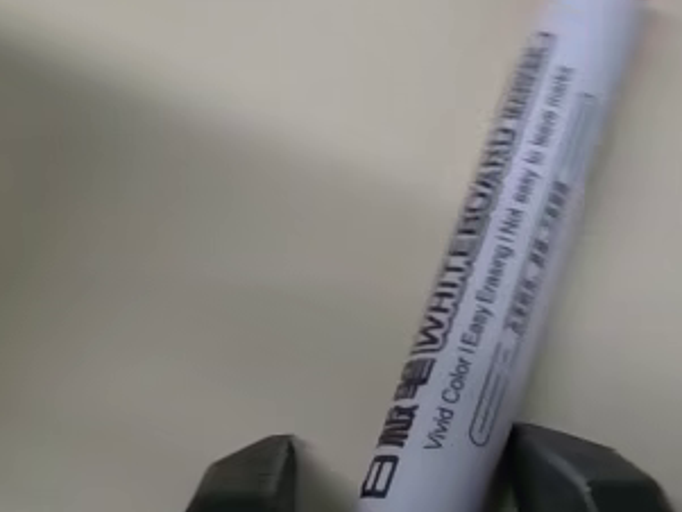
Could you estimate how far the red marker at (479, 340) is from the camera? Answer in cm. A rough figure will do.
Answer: 10
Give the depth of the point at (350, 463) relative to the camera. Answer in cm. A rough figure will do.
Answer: 10
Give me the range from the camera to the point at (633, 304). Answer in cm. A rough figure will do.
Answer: 11
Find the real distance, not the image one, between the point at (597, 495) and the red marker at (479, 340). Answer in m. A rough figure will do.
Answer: 0.03
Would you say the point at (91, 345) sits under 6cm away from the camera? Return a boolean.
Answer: False
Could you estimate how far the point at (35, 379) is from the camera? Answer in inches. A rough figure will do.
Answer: 4
